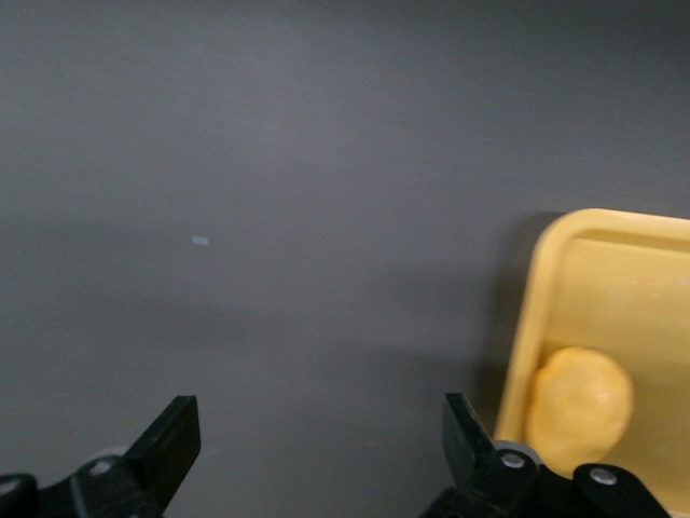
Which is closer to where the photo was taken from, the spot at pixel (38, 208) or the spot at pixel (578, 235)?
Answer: the spot at pixel (578, 235)
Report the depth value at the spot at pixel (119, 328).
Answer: 0.380 m
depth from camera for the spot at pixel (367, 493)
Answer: 0.375 m
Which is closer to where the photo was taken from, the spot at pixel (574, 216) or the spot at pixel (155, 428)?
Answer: the spot at pixel (155, 428)
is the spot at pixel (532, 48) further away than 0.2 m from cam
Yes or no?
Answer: yes
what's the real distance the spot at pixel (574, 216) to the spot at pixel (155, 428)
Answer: 0.279 m
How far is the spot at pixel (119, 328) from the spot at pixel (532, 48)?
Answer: 0.412 m
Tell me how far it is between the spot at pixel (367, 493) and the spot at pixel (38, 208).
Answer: 0.391 m
